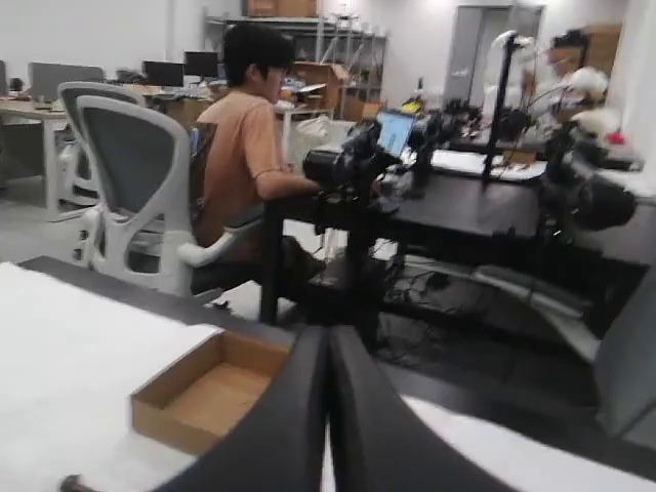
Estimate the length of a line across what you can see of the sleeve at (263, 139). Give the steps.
Actual span ≈ 11.3 cm
Edges: (243, 144), (278, 137)
Span in the image = √((278 − 243)² + (144 − 137)²) = 36 px
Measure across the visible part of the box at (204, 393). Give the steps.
Actual span ≈ 16.7 cm
Edges: (151, 437), (267, 344)
Span in the image = √((267 − 151)² + (437 − 344)²) = 149 px
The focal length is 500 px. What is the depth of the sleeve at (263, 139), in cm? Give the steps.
Depth = focal length × actual span ÷ span in the image = 500 × 11.3 ÷ 36 = 156.9 cm
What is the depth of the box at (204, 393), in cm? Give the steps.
Depth = focal length × actual span ÷ span in the image = 500 × 16.7 ÷ 149 = 56.0 cm
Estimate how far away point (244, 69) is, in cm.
168.9
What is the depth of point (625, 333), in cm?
102.0
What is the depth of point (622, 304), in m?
1.210
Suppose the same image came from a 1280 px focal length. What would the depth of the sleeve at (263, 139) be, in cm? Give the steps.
Depth = focal length × actual span ÷ span in the image = 1280 × 11.3 ÷ 36 = 401.8 cm
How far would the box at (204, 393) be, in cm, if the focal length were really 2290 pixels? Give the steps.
Depth = focal length × actual span ÷ span in the image = 2290 × 16.7 ÷ 149 = 256.7 cm
